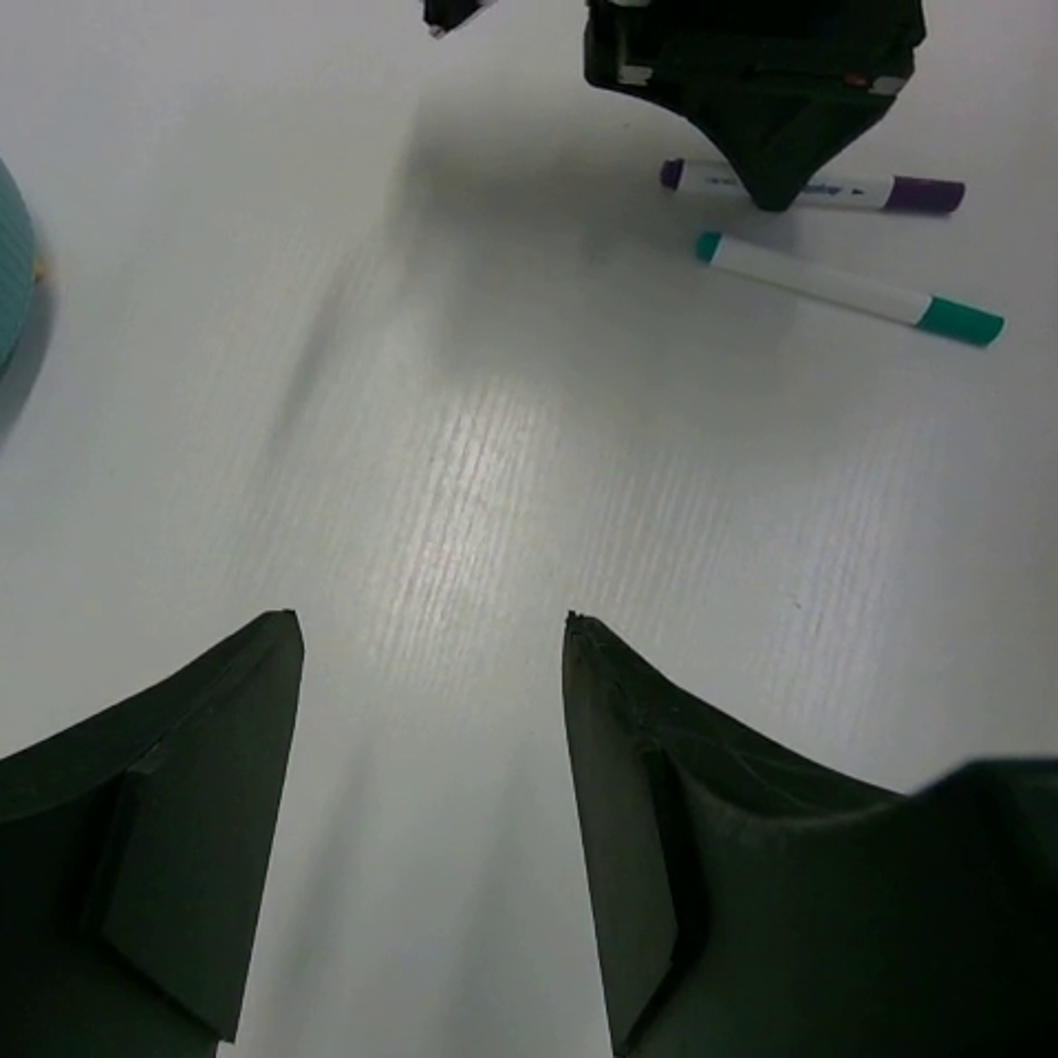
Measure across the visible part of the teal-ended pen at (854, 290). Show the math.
Real span: about 12.4 cm
Opposite edges: (697, 243), (998, 333)
Apparent span = sqrt((998 - 697)^2 + (333 - 243)^2) = 314 px
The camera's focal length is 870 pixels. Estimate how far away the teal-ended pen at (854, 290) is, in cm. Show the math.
Depth = focal length * real span / apparent span = 870 * 12.4 / 314 = 34.4 cm
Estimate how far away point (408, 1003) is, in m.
0.286
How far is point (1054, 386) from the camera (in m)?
0.339
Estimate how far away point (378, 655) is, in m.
0.310
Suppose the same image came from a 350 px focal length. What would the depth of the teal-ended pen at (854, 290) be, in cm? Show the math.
Depth = focal length * real span / apparent span = 350 * 12.4 / 314 = 13.8 cm
